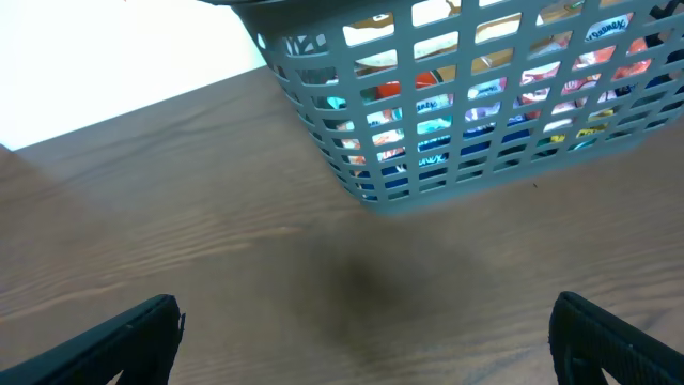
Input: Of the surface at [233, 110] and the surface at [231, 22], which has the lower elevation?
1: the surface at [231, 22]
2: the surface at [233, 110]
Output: 2: the surface at [233, 110]
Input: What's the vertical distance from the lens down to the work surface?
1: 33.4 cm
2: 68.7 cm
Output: 1: 33.4 cm
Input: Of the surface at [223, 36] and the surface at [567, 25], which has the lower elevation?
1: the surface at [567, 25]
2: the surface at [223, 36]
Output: 2: the surface at [223, 36]
